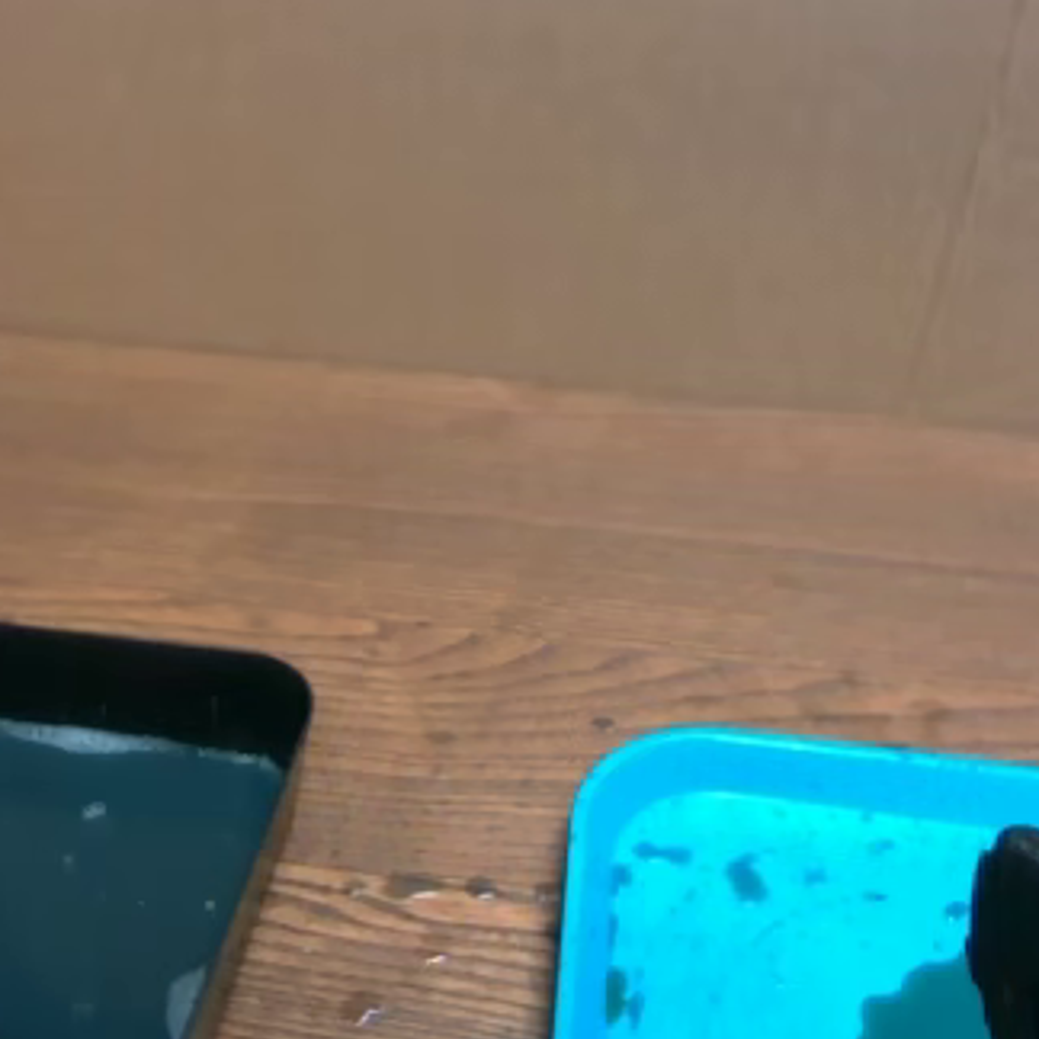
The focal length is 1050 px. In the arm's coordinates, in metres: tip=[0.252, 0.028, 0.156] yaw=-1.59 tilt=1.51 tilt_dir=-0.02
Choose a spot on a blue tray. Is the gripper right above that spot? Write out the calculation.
Blue tray: pixel (774, 851)
Going straight down, the gripper lands: below the image
Error right in the image ~ 0.101 m
Error up in the image ~ 0.153 m
Image right, in the arm's axes = (cos(yaw), sin(yaw)) = (cos(-1.59), sin(-1.59)) = (-0.019, -1.000)
Image up, in the arm's axes = (-sin(yaw), cos(yaw)) = (1.000, -0.019)
Move = error right * image right + error up * image up = 0.101 * (-0.019, -1.000) + 0.153 * (1.000, -0.019) = (0.151, -0.104) m
Goal = tip + move = (0.252, 0.028) + (0.151, -0.104) = (0.403, -0.076) m
Length of the move = sqrt(0.151**2 + (-0.104)**2) = 0.183 m
Lined up (within 0.02 m)? 0.183 >= 0.02, so no
